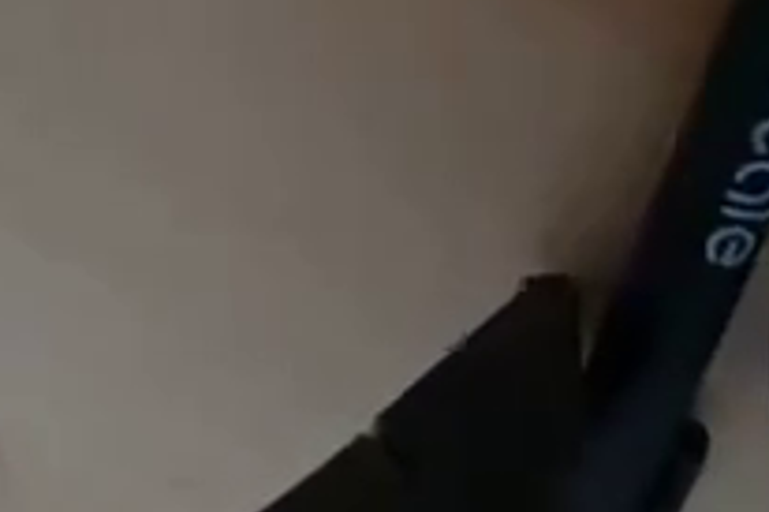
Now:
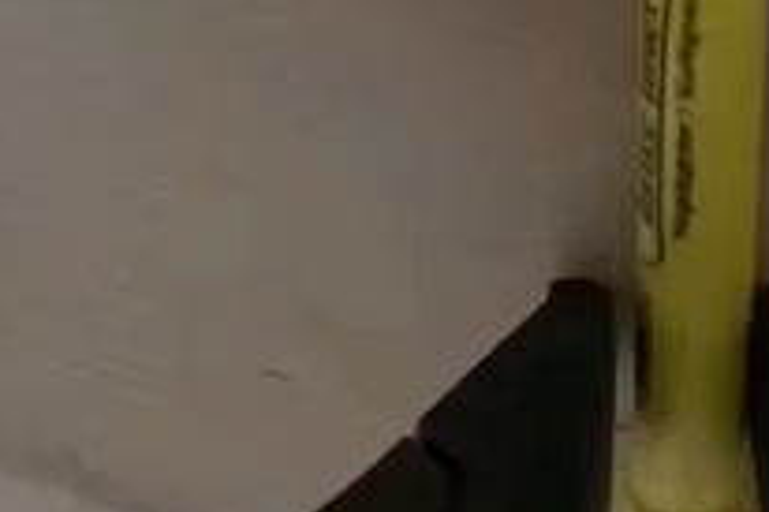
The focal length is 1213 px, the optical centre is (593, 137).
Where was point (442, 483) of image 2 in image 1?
on the gripper
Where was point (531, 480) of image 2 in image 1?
on the gripper
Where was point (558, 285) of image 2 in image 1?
on the gripper
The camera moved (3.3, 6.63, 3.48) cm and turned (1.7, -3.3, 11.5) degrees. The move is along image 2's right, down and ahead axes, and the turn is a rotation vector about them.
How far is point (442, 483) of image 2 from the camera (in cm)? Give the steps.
Same point in image 1: it moves with the camera, so can't triangulate
Estimated depth ≈ 6.8 cm
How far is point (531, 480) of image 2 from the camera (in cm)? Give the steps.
Same point in image 1: it moves with the camera, so can't triangulate
Estimated depth ≈ 6.8 cm
